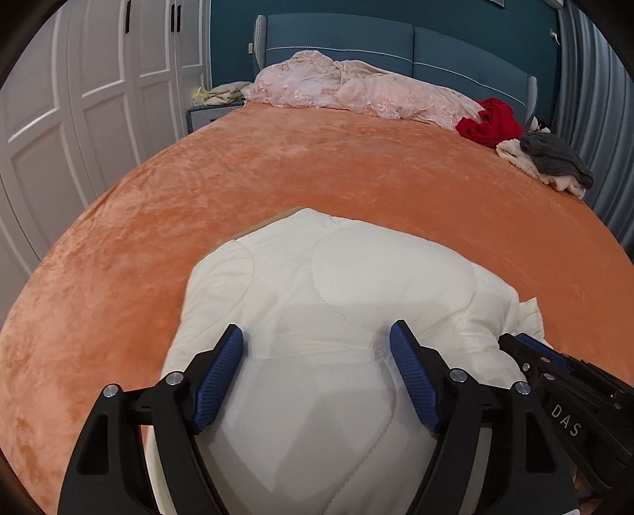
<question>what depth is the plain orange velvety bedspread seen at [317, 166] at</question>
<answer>The camera is 393 mm from the plain orange velvety bedspread seen at [317, 166].</answer>
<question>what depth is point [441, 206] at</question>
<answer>The camera is 328 mm from point [441, 206].</answer>
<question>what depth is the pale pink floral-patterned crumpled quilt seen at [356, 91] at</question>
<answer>The camera is 840 mm from the pale pink floral-patterned crumpled quilt seen at [356, 91].</answer>
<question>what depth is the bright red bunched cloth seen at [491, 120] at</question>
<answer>The camera is 782 mm from the bright red bunched cloth seen at [491, 120].</answer>
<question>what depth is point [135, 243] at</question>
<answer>The camera is 233 mm from point [135, 243].</answer>
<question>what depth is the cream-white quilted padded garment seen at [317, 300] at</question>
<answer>The camera is 123 mm from the cream-white quilted padded garment seen at [317, 300].</answer>
